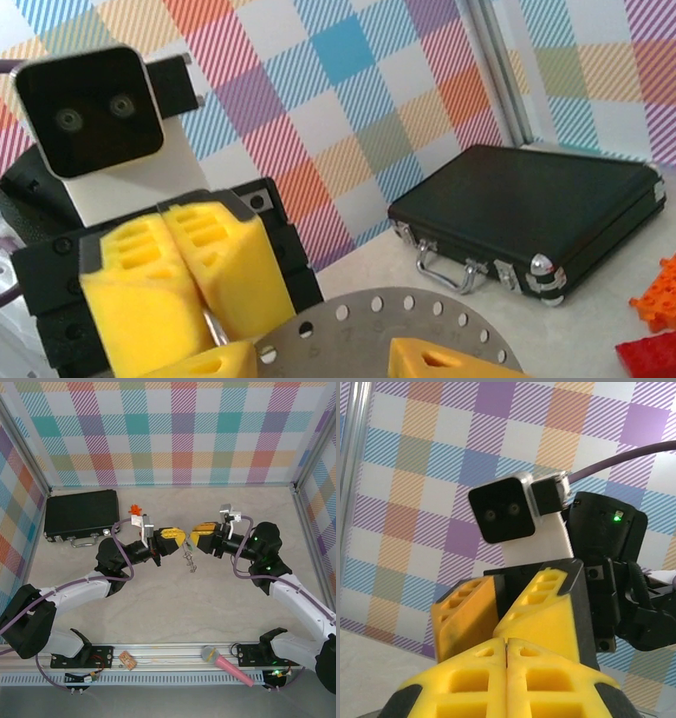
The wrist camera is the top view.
Tell me how far the end effector's fingertips are from the red building block at (660, 358). [metres] -> 0.414 m
